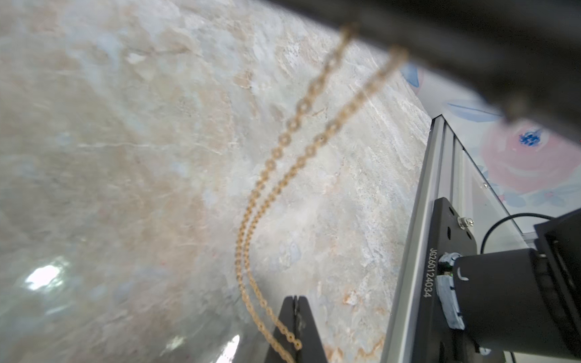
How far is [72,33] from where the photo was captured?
0.099 metres

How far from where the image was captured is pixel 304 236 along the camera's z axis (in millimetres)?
132

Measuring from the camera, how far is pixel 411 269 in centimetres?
18.1

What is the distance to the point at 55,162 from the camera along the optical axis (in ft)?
0.268

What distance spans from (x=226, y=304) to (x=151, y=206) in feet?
0.162

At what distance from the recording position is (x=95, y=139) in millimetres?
91

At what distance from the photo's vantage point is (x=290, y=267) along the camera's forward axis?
0.120 metres

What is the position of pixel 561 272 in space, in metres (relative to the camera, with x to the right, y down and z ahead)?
(0.171, 0.053, 0.137)

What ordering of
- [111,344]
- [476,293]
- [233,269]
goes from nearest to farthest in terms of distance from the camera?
1. [111,344]
2. [233,269]
3. [476,293]

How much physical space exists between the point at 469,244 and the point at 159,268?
288 millimetres

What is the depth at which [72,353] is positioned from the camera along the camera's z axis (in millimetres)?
69

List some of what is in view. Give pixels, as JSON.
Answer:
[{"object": "gold chain necklace", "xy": [292, 173]}]

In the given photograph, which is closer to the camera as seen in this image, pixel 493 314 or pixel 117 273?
pixel 117 273

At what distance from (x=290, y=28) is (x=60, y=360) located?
0.232 m

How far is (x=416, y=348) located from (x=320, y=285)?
8.5 cm

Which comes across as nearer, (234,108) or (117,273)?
(117,273)

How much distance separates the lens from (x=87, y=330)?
0.073m

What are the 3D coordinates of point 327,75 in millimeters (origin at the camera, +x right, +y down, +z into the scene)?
(35, -93, 208)
